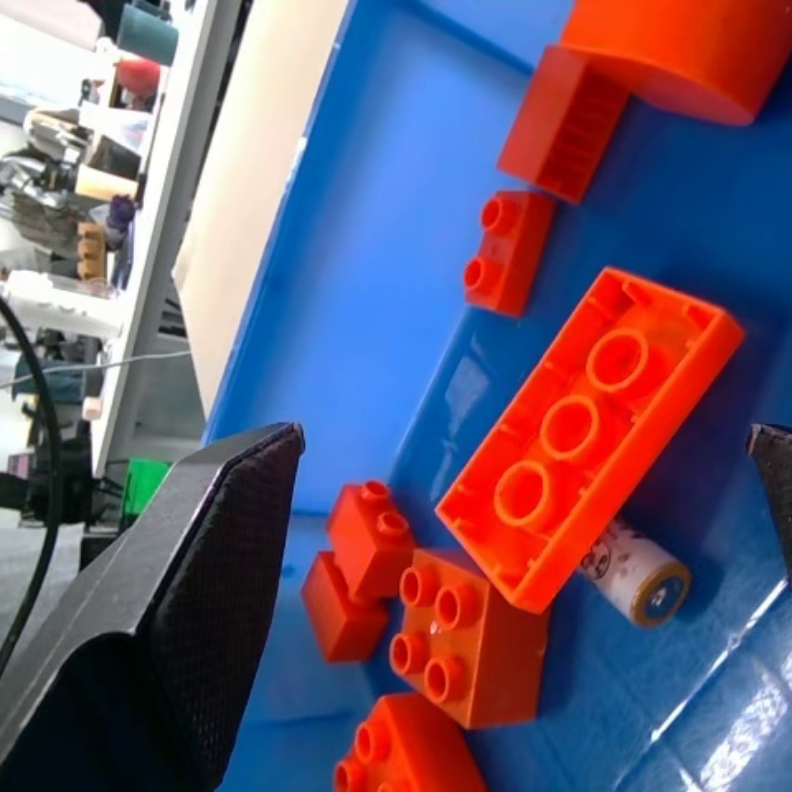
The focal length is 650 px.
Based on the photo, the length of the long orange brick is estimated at 0.06 metres.
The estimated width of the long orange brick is 0.03 metres.
